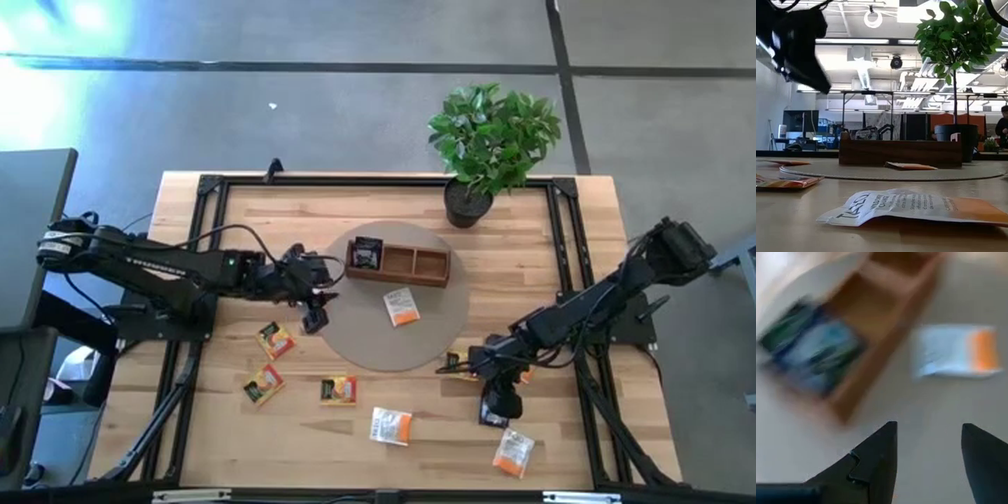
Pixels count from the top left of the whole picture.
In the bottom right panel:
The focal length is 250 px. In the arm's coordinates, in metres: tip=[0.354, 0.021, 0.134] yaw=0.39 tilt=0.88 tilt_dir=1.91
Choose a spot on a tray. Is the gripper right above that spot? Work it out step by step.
Tray: pixel (873, 306)
Where the gripper would land: (915, 487)
Offset right in the picture ≈ -0.052 m
Offset up in the picture ≈ 0.205 m
Picture right, in the arm's axes = (cos(yaw), sin(yaw)) = (cos(0.39), sin(0.39)) = (0.925, 0.380)
Picture up, in the arm's axes = (-sin(yaw), cos(yaw)) = (-0.380, 0.925)
Move = offset right × picture right + offset up × picture up = -0.052 × (0.925, 0.380) + 0.205 × (-0.380, 0.925) = (-0.126, 0.170) m
Goal = tip + move = (0.354, 0.021) + (-0.126, 0.170) = (0.228, 0.191) m
Distance to move = √((-0.126)² + 0.170²) = 0.212 m
Lined up (within 0.02 m)? 0.212 ≥ 0.02, so no
